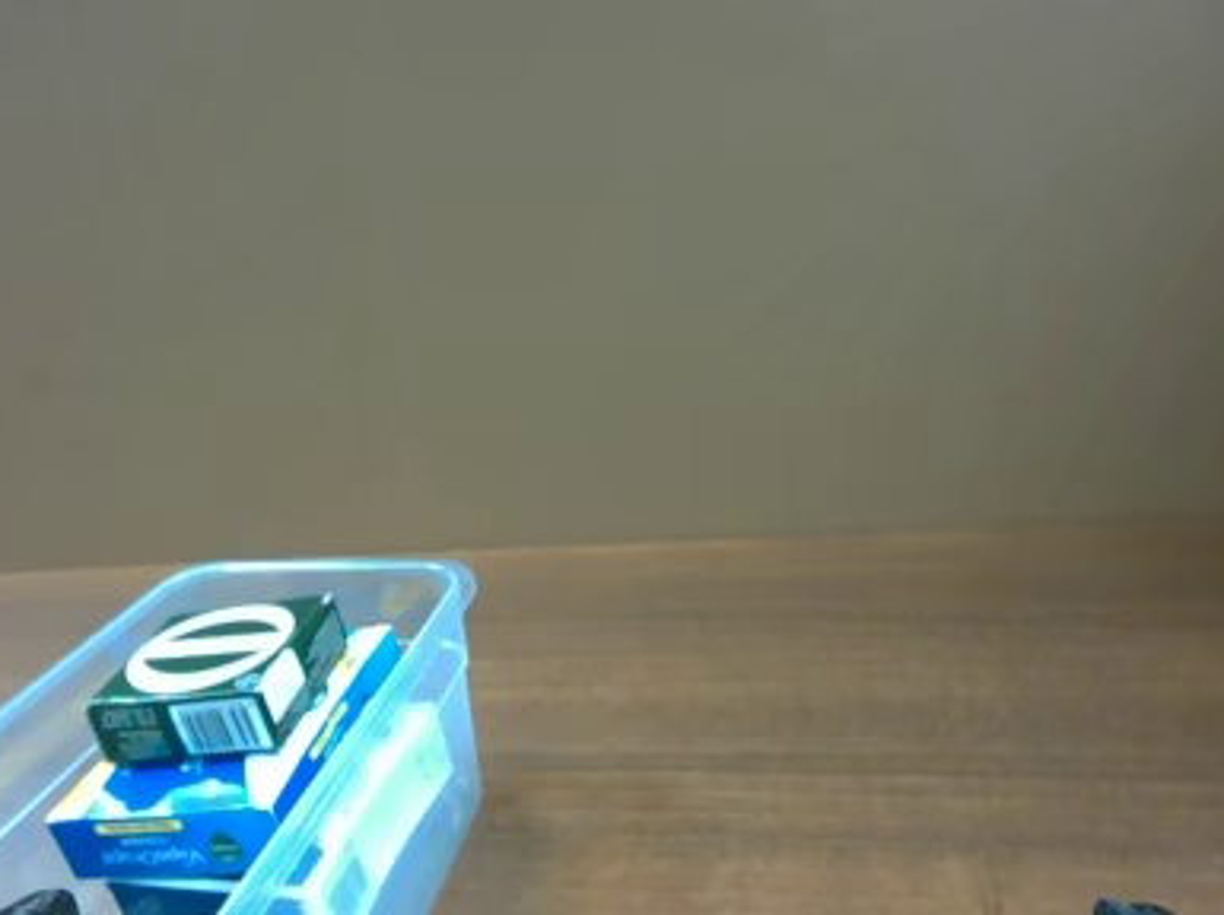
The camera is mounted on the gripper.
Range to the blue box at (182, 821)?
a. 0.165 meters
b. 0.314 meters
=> b.
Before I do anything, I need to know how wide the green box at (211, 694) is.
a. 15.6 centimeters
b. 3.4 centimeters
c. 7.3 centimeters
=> c.
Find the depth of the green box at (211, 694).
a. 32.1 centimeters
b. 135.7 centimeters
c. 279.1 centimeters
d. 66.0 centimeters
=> a.
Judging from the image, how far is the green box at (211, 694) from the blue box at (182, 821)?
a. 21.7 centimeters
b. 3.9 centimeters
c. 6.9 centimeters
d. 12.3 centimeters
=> b.
